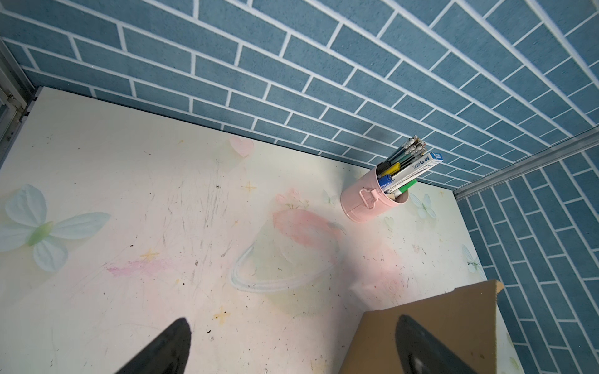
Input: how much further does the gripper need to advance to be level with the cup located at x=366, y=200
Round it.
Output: 35 centimetres.
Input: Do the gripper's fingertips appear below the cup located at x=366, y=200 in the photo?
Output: Yes.
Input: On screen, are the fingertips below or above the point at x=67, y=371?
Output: Above.
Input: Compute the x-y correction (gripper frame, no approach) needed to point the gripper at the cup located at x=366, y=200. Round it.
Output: 17 centimetres right, 11 centimetres down.
